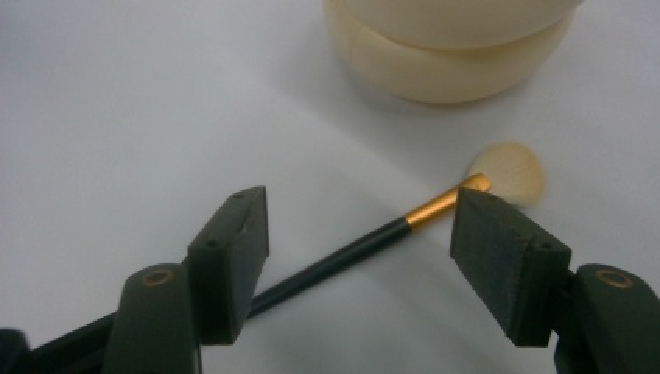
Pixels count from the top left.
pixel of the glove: Glove not visible.
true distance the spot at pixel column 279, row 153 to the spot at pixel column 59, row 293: 112 mm.
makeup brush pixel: column 366, row 237
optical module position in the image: Optical module not found.
